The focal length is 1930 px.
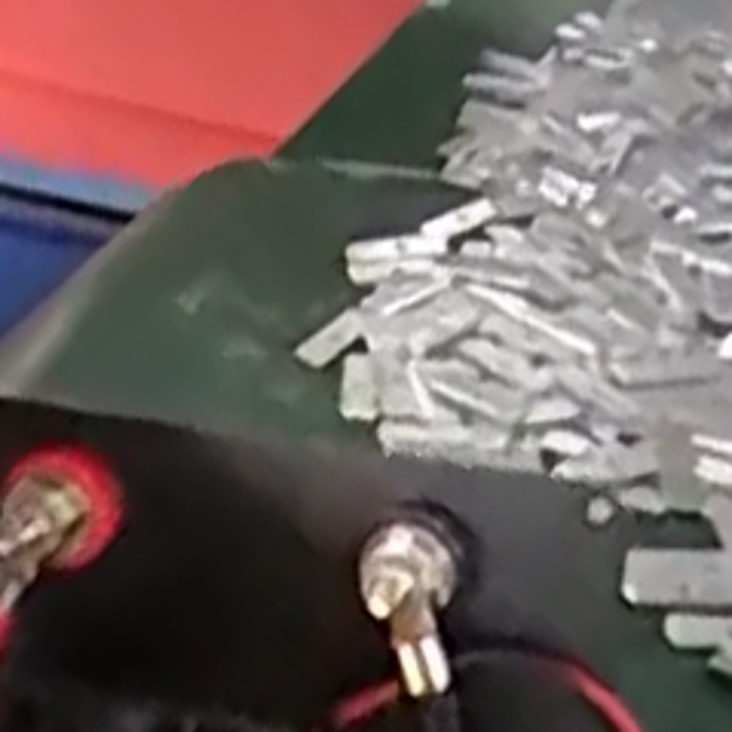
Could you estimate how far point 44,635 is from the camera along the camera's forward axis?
254 mm

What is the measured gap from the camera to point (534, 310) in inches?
17.84

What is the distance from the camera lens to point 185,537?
248 millimetres

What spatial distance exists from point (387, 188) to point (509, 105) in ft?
0.22

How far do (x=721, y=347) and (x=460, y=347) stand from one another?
6.0cm

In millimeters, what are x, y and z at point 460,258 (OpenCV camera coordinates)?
(23, -26, 468)

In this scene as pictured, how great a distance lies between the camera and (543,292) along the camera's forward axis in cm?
46.1

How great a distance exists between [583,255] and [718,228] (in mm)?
37

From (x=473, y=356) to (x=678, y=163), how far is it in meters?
0.10

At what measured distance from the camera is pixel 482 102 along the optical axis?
0.55m

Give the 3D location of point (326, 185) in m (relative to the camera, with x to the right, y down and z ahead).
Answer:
(-0.010, -0.046, 0.487)

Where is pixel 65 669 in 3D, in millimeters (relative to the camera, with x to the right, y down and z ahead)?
(-39, 39, 254)

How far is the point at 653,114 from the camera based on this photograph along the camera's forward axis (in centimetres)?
53.7

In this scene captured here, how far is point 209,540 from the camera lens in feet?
0.81

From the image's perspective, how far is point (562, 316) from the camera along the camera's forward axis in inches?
17.86

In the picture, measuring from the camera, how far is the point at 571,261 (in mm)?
468
